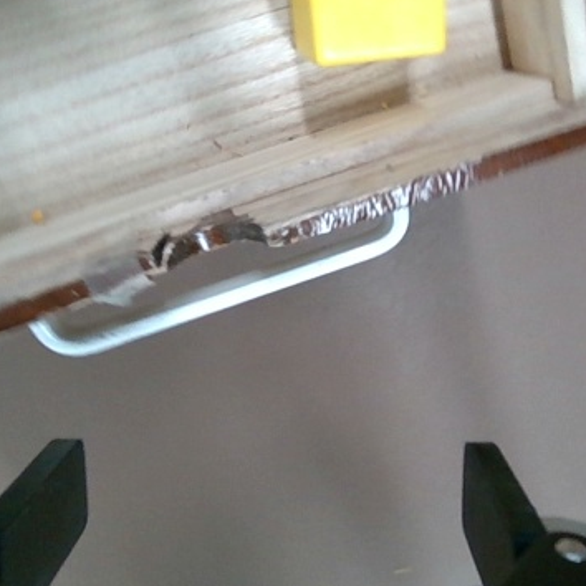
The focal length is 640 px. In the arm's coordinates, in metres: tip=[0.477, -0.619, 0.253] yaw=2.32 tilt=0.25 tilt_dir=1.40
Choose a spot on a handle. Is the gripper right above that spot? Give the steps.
Handle: at (186, 308)
Spot straight below the gripper: (247, 299)
Gap right in the picture ~ -0.026 m
Gap up in the picture ~ -0.002 m
Picture right, in the arm's axes = (cos(yaw), sin(yaw)) = (cos(2.32), sin(2.32)) = (-0.681, 0.732)
Picture up, in the arm's axes = (-sin(yaw), cos(yaw)) = (-0.732, -0.681)
Move = gap right * picture right + gap up * picture up = -0.026 * (-0.681, 0.732) + (-0.002) * (-0.732, -0.681) = (0.019, -0.018) m
Goal = tip + move = (0.477, -0.619) + (0.019, -0.018) = (0.496, -0.637) m
Distance to move = sqrt(0.019**2 + (-0.018)**2) = 0.026 m
Lined up (within 0.02 m)? 0.026 >= 0.02, so no
